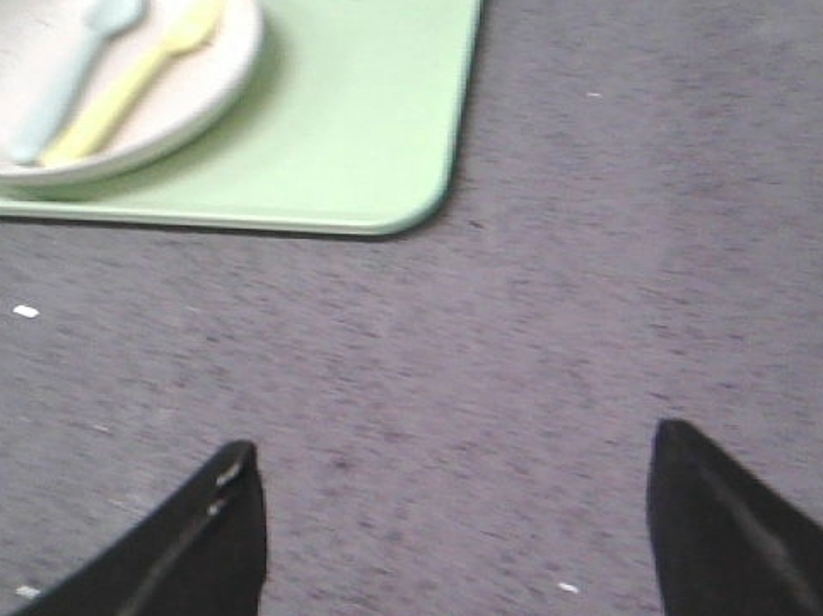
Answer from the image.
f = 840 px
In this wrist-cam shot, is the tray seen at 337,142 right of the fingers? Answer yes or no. No.
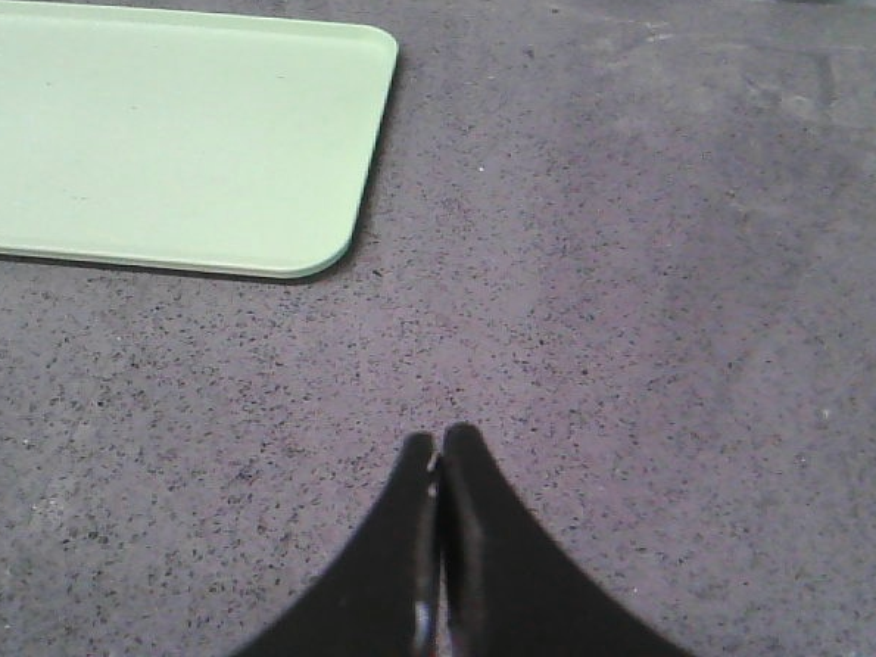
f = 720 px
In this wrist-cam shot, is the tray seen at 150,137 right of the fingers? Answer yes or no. No.
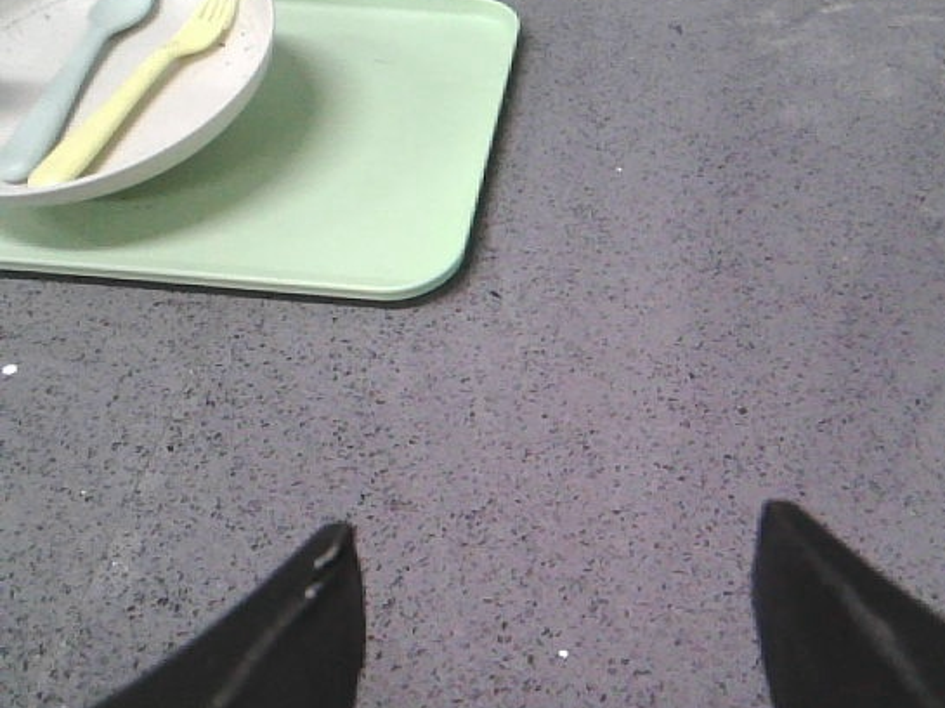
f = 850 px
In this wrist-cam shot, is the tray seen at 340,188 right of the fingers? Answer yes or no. No.
